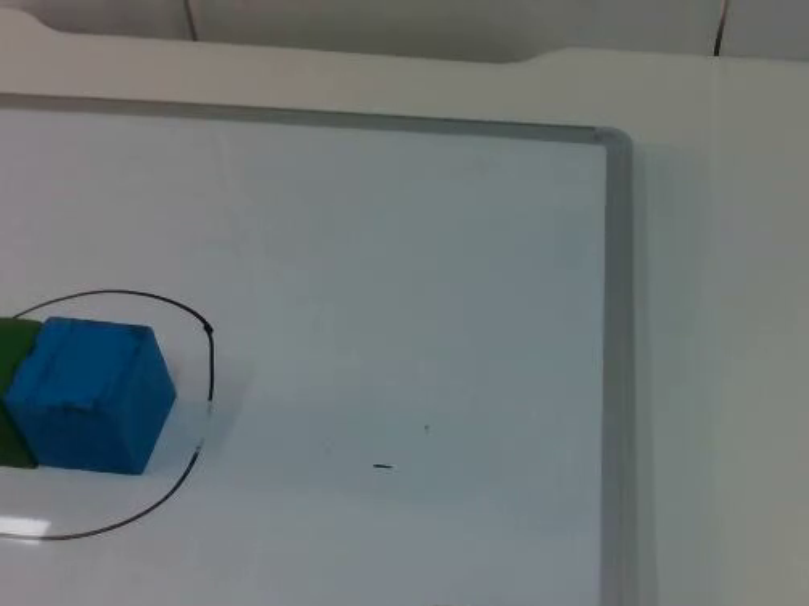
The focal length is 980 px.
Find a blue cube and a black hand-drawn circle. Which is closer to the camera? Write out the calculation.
Blue cube: pixel (90, 397), depth ≈ 42.6 cm
Black hand-drawn circle: pixel (134, 293), depth ≈ 54.2 cm
Comparison: 42.6 < 54.2
Answer: blue cube
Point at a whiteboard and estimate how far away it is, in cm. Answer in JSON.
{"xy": [394, 282], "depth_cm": 55.2}
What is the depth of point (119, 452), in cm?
44.7
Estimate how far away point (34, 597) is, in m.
0.42
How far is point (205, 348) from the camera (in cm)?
51.7
